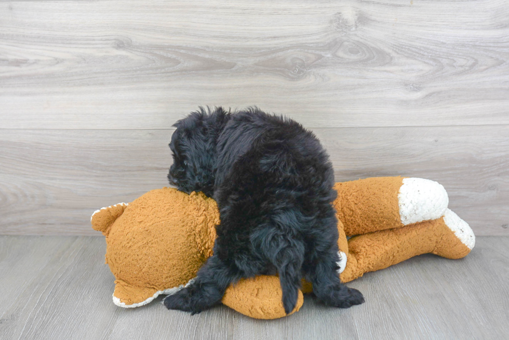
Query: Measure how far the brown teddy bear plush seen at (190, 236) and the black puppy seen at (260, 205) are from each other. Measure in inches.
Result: 5.3
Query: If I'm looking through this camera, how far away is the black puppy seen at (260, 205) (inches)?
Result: 28.4
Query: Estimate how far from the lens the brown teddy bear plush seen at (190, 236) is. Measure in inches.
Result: 30.8
